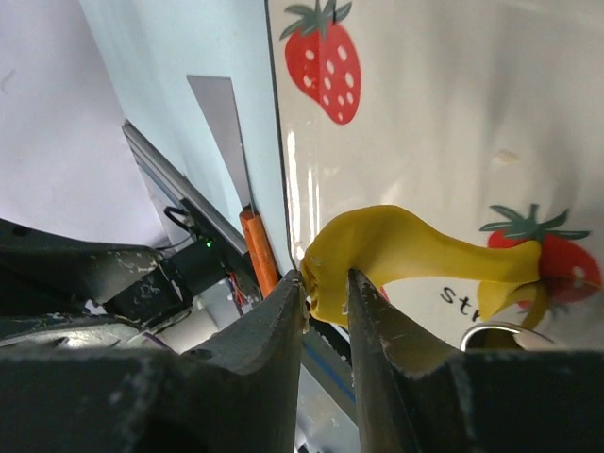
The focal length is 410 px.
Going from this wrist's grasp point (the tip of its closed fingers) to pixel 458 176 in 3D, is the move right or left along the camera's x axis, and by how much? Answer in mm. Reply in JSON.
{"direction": "right", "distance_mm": 57}

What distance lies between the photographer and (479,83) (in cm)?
13.9

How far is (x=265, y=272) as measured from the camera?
0.413 metres

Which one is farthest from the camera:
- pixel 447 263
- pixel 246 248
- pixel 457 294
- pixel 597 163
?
pixel 246 248

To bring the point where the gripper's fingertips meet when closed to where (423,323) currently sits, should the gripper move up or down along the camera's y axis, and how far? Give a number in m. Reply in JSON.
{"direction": "down", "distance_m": 0.042}

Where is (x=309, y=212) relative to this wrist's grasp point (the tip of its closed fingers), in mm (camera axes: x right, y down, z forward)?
(-3, -27, 140)

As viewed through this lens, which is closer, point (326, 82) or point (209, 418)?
point (209, 418)

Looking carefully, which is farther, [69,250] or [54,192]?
[54,192]

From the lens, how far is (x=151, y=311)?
1.539 feet

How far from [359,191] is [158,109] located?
1.133 feet

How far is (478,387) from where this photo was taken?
32 mm

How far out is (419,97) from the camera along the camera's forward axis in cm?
16.4

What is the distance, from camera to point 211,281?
53.1cm

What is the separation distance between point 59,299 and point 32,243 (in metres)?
0.043

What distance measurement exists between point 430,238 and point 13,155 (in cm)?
67.6

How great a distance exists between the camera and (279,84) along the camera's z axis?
0.718 ft

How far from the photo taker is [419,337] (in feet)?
0.269

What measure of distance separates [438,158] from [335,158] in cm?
7.5

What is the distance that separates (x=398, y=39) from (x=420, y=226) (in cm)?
7.6

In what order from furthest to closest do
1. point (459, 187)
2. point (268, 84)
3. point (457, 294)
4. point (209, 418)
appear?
1. point (268, 84)
2. point (457, 294)
3. point (459, 187)
4. point (209, 418)

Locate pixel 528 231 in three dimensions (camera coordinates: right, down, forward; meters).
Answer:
(0.089, 0.002, 0.153)

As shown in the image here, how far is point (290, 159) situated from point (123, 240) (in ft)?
2.255

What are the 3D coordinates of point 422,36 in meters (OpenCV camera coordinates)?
(0.045, -0.071, 0.149)

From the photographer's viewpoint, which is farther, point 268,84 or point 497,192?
point 268,84

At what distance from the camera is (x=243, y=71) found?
28.0cm

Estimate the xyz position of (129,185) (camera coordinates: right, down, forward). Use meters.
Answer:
(-0.318, -0.076, 0.773)

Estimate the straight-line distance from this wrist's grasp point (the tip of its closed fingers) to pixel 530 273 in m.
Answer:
0.081
